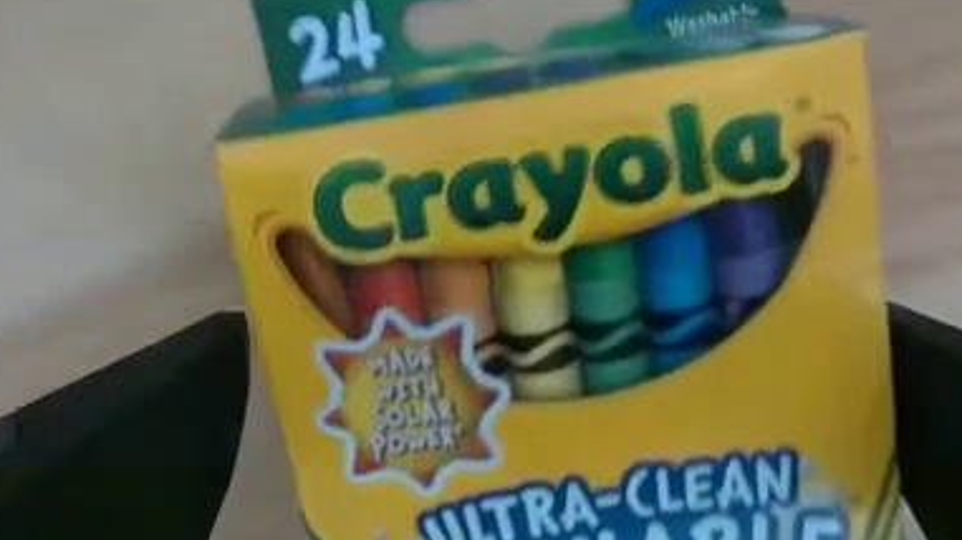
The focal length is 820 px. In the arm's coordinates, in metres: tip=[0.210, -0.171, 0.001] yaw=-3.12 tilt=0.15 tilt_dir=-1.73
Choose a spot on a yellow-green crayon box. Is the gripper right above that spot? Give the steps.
Yellow-green crayon box: at (581, 309)
Where the gripper would land: (551, 344)
Offset right in the image ~ 0.001 m
Offset up in the image ~ 0.011 m
Image right, in the arm's axes = (cos(yaw), sin(yaw)) = (cos(-3.12), sin(-3.12)) = (-1.000, -0.022)
Image up, in the arm's axes = (-sin(yaw), cos(yaw)) = (0.022, -1.000)
Move = offset right * image right + offset up * image up = 0.001 * (-1.000, -0.022) + 0.011 * (0.022, -1.000) = (-0.001, -0.011) m
Goal = tip + move = (0.210, -0.171) + (-0.001, -0.011) = (0.209, -0.182) m
Distance to move = sqrt((-0.001)**2 + (-0.011)**2) = 0.011 m
Lined up (within 0.02 m)? 0.011 < 0.02, so yes
